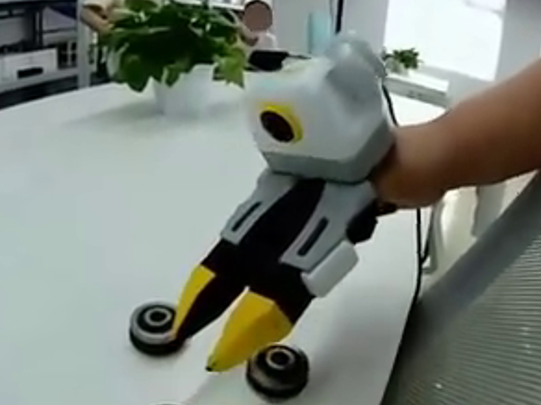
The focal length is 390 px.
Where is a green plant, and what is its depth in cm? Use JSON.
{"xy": [160, 41], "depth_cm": 76.0}
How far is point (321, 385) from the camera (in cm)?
26.5
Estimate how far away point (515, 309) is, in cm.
23.3
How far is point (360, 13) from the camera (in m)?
4.436
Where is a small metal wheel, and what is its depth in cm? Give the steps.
Location: (278, 372)
Endpoints: (258, 393), (300, 351)
Size in the image = sqrt((300 - 258)**2 + (393 - 351)**2) = 59 px
Actual size ~ 4.0 cm
Distance from the camera = focal length * actual size / size in the image = 390 * 4.0 / 59 = 26.4 cm
